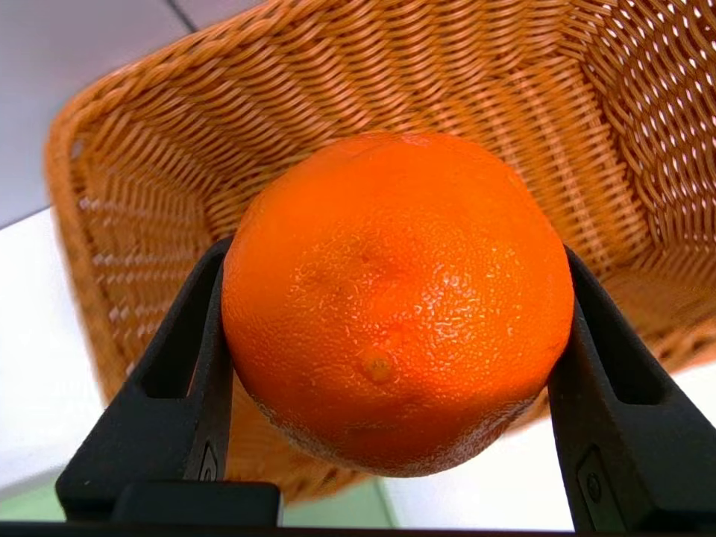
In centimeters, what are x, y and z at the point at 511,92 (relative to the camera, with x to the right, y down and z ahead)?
(8.3, -9.6, 26.7)

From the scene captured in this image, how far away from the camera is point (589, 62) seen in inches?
10.08

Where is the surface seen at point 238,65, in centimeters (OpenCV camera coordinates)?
(-5.6, -9.5, 22.3)

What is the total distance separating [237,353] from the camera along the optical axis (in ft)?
0.293

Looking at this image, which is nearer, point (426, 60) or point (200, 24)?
point (200, 24)

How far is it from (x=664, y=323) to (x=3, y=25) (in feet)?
0.895

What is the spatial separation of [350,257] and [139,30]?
0.602 ft

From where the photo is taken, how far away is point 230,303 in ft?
0.293

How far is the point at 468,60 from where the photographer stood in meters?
0.256

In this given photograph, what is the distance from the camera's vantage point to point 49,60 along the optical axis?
19.9 centimetres

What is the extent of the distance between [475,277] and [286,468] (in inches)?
5.73

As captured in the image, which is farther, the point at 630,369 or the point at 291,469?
the point at 291,469

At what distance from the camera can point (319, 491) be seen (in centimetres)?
18.2

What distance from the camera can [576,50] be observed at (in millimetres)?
260

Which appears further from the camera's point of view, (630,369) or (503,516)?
(503,516)

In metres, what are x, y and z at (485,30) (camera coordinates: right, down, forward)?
(0.063, -0.119, 0.243)

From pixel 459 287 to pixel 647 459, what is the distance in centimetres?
3.6

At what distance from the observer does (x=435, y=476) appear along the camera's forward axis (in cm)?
26.3

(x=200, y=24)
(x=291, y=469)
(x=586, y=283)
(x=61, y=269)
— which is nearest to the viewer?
(x=586, y=283)

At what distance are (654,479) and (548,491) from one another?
0.215 m

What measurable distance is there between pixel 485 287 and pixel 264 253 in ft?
0.125

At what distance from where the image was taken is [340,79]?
0.804ft

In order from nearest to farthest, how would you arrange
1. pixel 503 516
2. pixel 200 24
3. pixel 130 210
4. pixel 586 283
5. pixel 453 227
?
pixel 453 227 → pixel 586 283 → pixel 200 24 → pixel 130 210 → pixel 503 516
